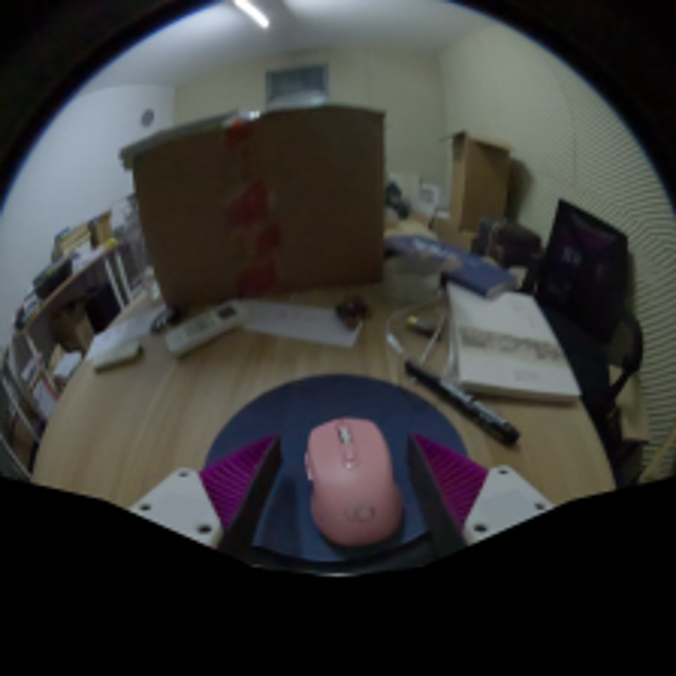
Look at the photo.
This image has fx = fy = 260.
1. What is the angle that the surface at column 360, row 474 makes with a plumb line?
88 degrees
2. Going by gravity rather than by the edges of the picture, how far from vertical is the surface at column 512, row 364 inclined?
90 degrees
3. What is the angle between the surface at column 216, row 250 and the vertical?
1 degree
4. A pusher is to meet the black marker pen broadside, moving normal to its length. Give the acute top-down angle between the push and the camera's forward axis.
50 degrees
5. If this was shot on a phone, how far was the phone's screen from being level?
53 degrees
